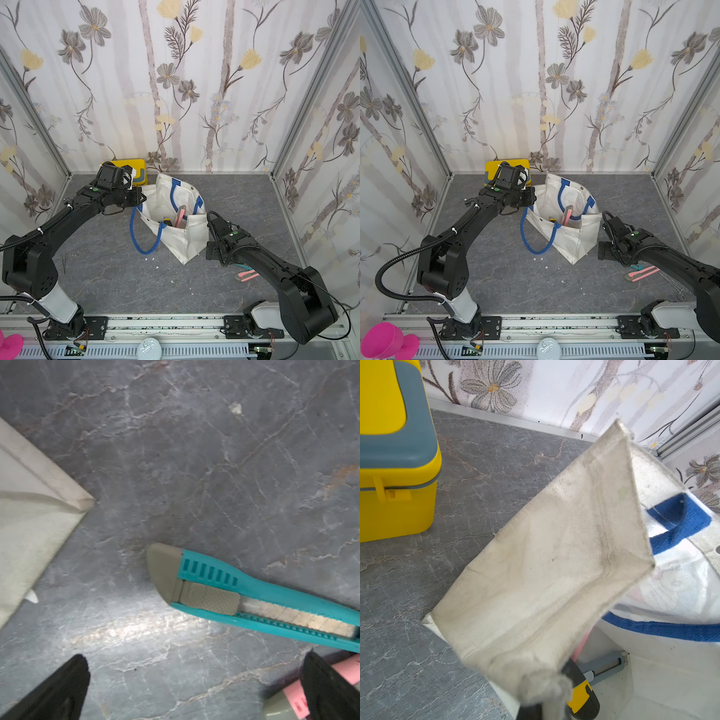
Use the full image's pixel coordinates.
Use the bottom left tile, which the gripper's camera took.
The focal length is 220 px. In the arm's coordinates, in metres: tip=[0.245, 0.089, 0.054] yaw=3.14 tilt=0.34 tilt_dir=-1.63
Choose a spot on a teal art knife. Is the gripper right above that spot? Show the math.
Teal art knife: pixel (265, 605)
Spot straight below the gripper: (191, 618)
Gap right in the picture ≈ 0.048 m
Gap up in the picture ≈ 0.009 m
Picture right, in the arm's axes = (cos(yaw), sin(yaw)) = (cos(3.14), sin(3.14)) = (-1.000, 0.002)
Picture up, in the arm's axes = (-sin(yaw), cos(yaw)) = (-0.002, -1.000)
Move = gap right * picture right + gap up * picture up = 0.048 * (-1.000, 0.002) + 0.009 * (-0.002, -1.000) = (-0.048, -0.009) m
Target = tip + move = (0.245, 0.089) + (-0.048, -0.009) = (0.197, 0.080) m
Length of the move = sqrt((-0.048)^2 + (-0.009)^2) = 0.049 m
Lined up (within 0.02 m)? 0.049 >= 0.02, so no
